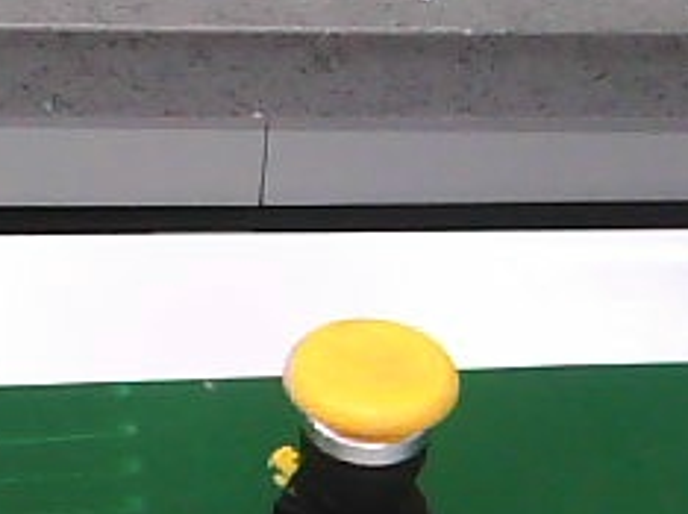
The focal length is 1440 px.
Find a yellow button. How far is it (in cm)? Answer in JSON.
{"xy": [374, 380], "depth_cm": 31.2}
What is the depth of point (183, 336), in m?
0.559
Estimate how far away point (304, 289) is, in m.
0.587
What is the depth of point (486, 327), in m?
0.568
